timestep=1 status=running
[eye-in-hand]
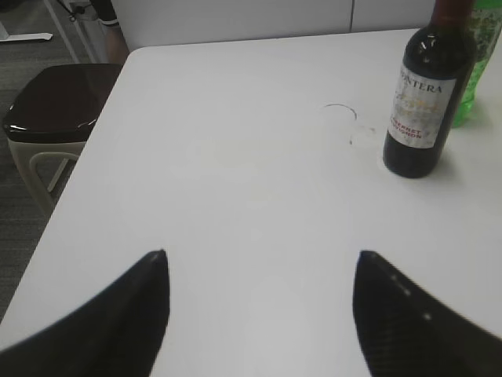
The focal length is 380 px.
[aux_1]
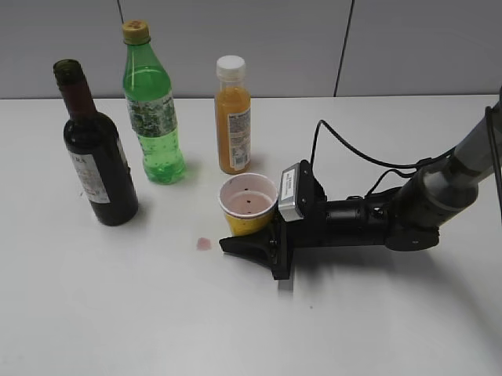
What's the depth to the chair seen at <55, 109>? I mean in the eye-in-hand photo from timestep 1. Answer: 96.4 centimetres
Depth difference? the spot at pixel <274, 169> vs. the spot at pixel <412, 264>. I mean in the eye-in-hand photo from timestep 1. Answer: 9.5 centimetres
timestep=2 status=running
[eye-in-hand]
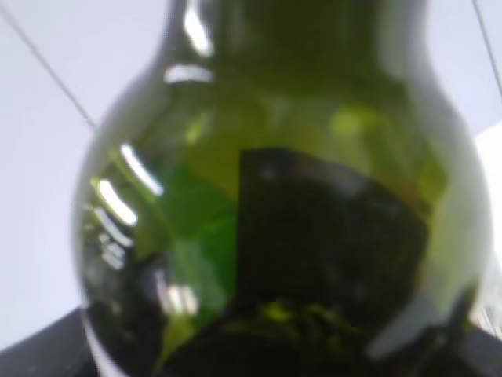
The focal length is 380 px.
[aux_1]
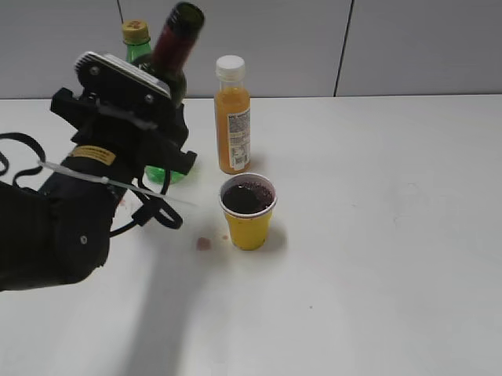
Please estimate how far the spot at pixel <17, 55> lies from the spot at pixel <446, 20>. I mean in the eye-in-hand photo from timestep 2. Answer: 44.8 centimetres
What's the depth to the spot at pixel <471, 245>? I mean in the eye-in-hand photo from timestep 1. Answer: 37.1 centimetres
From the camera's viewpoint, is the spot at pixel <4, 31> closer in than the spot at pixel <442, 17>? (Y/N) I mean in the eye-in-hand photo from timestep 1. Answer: N
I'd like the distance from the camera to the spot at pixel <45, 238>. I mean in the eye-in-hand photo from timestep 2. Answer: 44.5 centimetres
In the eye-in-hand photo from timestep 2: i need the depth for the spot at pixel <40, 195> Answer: 42.9 centimetres
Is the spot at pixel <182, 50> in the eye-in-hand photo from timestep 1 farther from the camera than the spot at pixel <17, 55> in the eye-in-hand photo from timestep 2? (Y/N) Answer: Y
